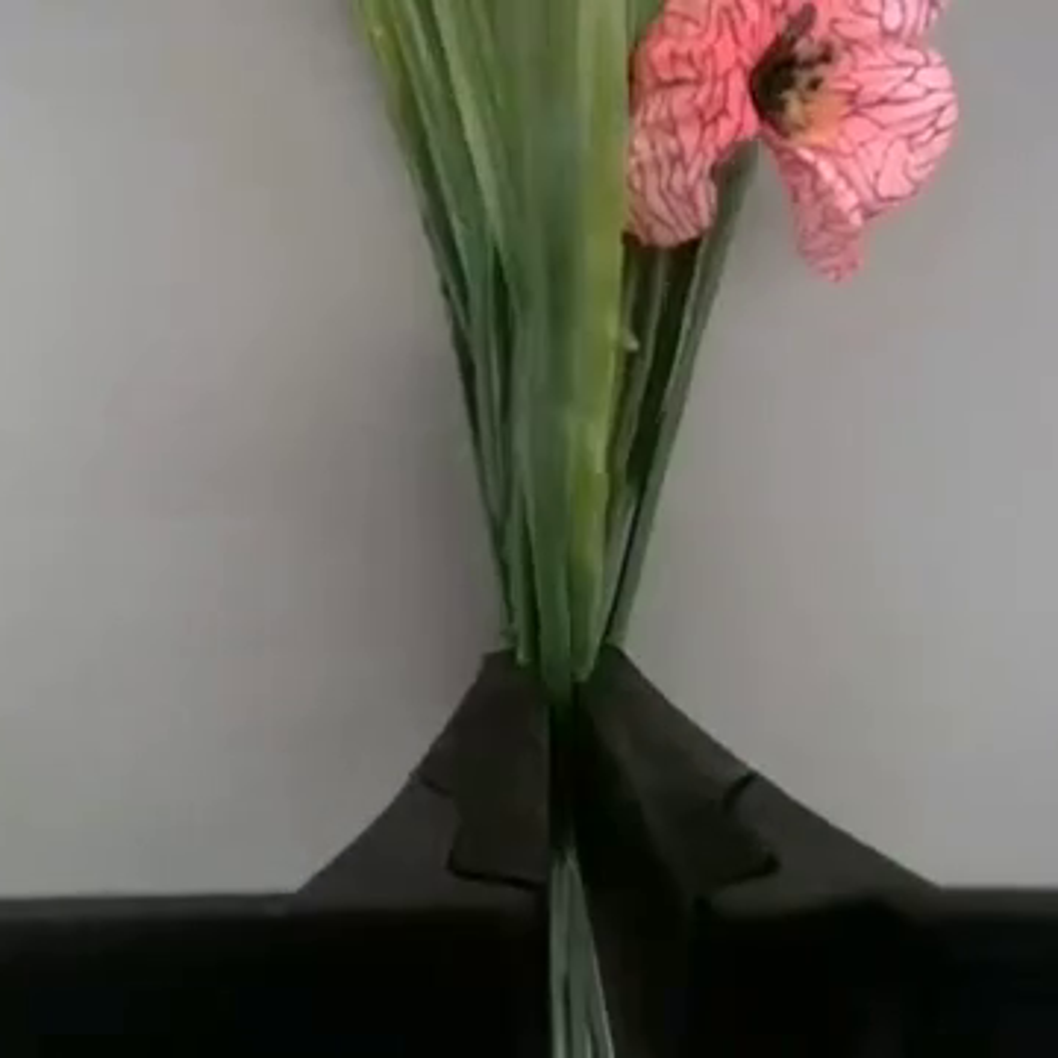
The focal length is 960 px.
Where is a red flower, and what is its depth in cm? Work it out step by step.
Position in the image: (815, 74)
Edges: (633, 139), (950, 139)
Apparent span = 950 - 633 = 317 px
True span ≈ 3.2 cm
Depth = focal length · true span / apparent span = 960 · 3.2 / 317 = 9.7 cm
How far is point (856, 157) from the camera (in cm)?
9.4
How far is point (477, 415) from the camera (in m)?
0.103
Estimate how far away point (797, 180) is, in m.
0.097
